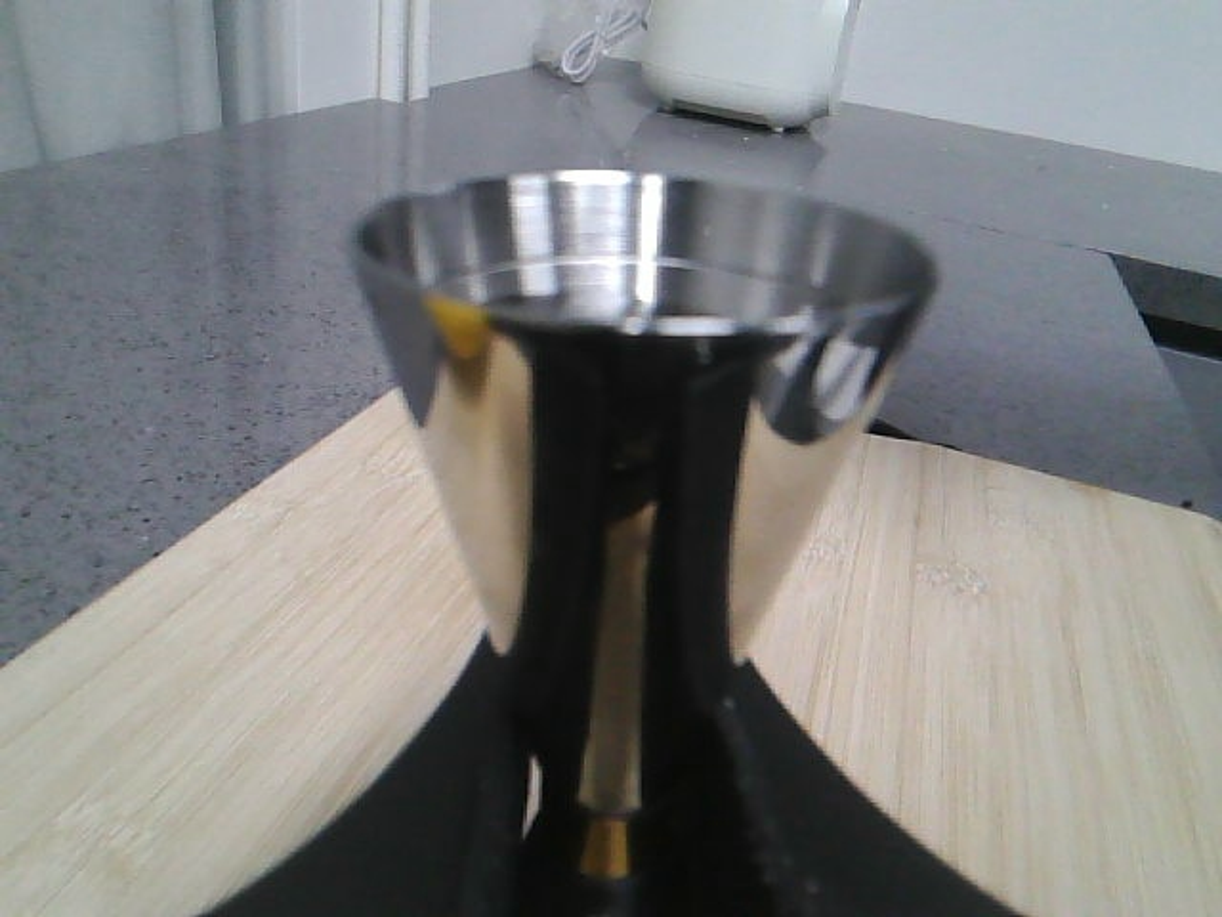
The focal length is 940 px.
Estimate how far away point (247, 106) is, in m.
0.711
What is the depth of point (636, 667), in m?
0.074
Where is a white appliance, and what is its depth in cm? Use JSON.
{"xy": [760, 62], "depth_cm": 93.8}
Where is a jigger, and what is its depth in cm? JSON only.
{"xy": [642, 362], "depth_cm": 5.7}
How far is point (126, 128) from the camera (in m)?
0.610
